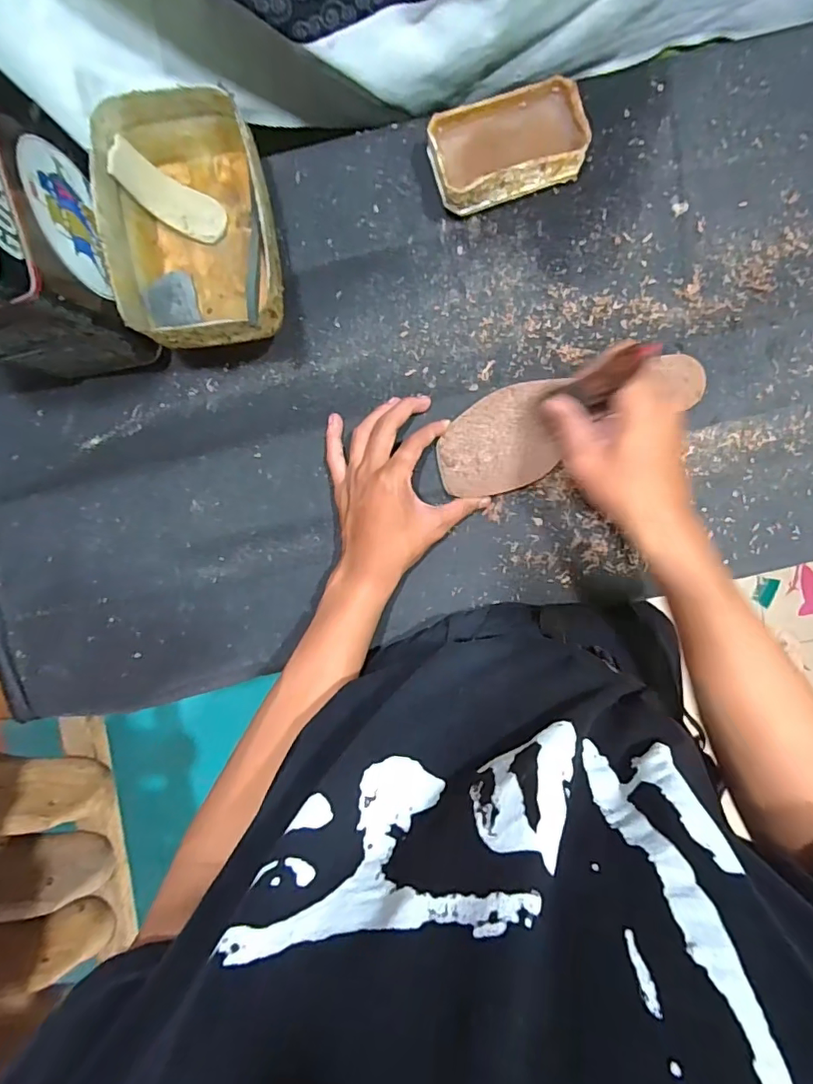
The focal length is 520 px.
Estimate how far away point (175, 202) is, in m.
0.391
